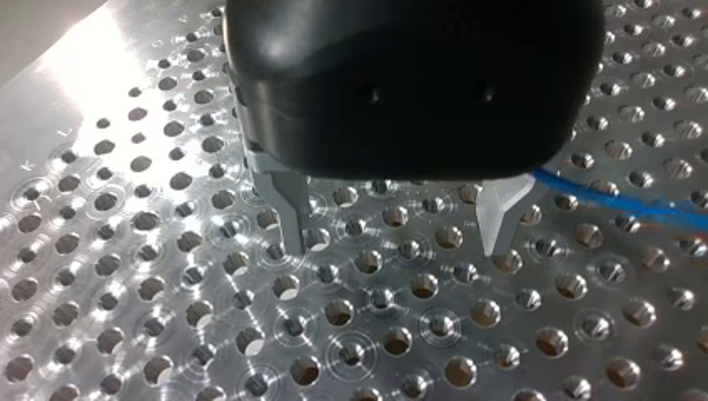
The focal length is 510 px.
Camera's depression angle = 55°
